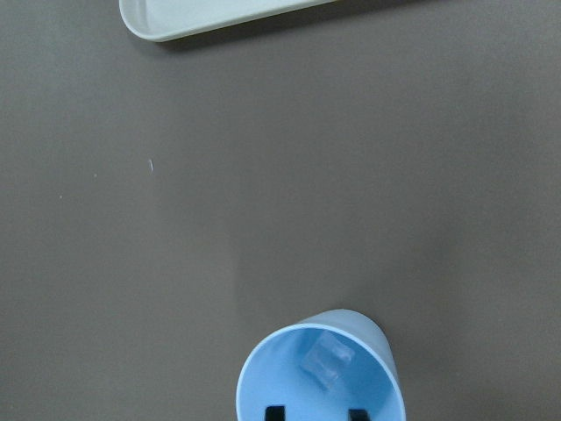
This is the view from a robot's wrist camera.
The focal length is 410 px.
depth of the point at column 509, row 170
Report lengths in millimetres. 232 millimetres.
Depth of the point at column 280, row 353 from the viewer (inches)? 8.8 inches.
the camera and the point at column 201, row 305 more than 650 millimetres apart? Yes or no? No.
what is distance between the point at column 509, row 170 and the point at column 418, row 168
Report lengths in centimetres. 5.0 centimetres.
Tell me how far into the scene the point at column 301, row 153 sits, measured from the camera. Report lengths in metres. 0.270 metres.
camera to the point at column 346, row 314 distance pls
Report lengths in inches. 9.2 inches.
